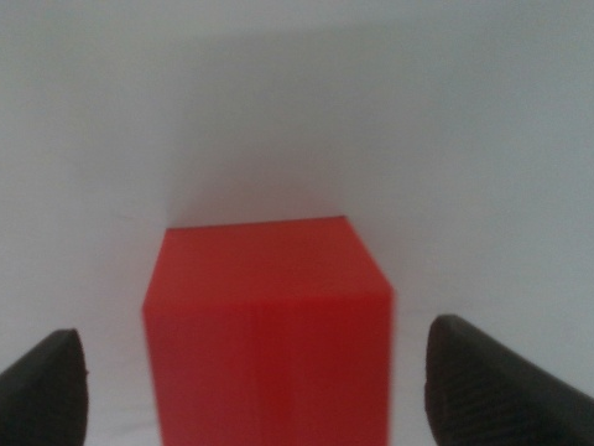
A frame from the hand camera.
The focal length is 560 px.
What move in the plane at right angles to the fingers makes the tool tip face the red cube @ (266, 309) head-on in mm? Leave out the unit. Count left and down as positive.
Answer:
(+0, -12)
